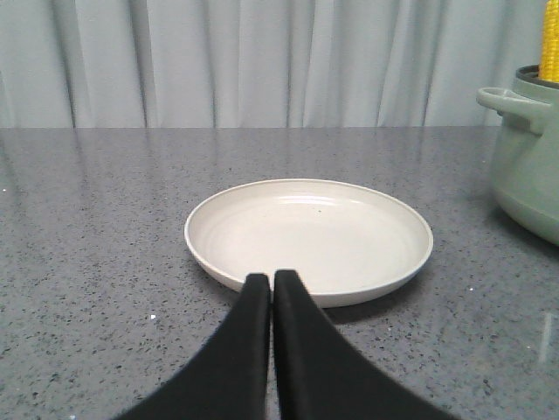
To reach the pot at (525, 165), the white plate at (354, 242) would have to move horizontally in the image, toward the right.
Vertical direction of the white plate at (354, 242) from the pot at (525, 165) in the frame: down
